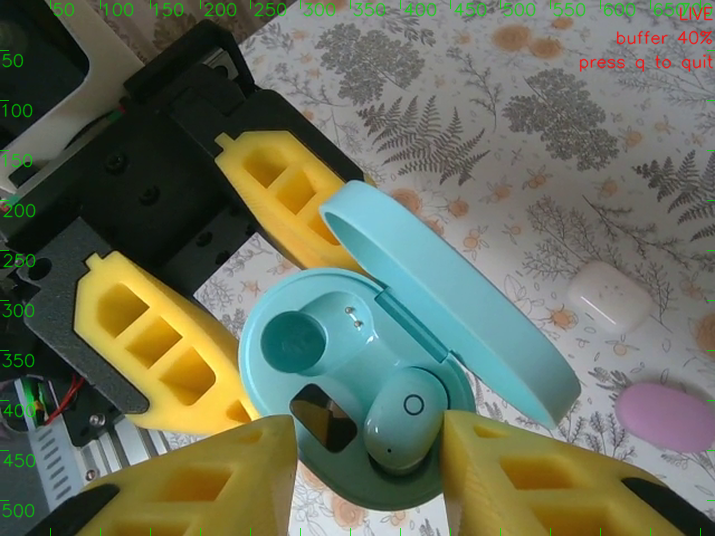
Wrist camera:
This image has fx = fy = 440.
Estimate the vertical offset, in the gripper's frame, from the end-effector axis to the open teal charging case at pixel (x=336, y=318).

0.6 inches up

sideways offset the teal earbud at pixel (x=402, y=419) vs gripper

0.3 inches to the right

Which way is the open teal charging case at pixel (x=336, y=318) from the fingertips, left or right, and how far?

0.3 inches to the left

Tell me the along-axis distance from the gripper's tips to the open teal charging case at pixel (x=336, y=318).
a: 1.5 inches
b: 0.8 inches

b: 0.8 inches

